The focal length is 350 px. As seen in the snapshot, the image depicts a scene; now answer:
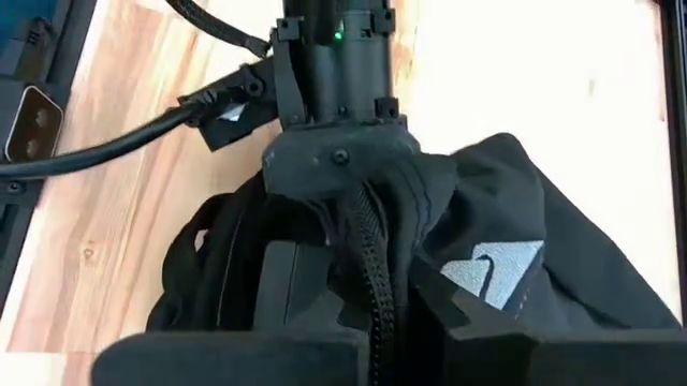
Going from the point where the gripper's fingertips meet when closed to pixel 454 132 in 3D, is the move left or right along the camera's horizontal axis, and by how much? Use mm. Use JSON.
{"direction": "right", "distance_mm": 103}

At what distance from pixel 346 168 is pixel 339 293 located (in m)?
0.060

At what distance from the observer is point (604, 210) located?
441 millimetres

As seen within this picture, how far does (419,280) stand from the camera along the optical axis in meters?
0.078

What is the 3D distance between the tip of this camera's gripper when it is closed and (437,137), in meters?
0.266

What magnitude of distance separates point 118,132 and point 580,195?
48.6 cm

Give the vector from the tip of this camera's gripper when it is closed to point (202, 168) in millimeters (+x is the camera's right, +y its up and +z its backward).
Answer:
(-116, 39, -147)

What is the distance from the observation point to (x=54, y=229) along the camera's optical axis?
21.6cm

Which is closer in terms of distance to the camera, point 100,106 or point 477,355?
point 477,355

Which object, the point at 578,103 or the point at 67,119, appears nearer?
the point at 67,119

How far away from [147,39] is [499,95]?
1.150 ft

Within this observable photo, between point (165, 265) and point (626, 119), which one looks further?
point (626, 119)

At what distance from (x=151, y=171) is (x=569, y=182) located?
0.445m

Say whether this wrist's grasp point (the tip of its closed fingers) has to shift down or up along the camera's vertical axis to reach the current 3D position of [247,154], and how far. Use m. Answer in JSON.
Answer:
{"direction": "up", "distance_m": 0.050}

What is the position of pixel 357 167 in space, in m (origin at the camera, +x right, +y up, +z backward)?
(0.004, 0.010, -0.123)

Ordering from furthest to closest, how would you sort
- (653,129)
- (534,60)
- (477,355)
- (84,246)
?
(653,129)
(534,60)
(84,246)
(477,355)

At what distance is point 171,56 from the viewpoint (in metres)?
0.258

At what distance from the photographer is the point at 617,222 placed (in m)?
0.449

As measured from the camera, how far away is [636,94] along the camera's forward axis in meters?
0.510

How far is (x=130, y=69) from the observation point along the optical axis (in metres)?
0.246

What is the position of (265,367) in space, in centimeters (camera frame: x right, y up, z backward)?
(-0.8, -1.7, -3.5)

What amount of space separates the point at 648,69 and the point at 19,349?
31.16 inches

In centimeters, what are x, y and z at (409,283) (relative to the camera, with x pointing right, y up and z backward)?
(1.4, -2.0, -7.8)

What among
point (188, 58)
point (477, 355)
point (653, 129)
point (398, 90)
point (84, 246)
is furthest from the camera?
point (653, 129)

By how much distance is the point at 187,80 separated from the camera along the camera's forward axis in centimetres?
26.1

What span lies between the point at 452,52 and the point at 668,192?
41.3cm

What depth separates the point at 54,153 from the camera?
219 millimetres
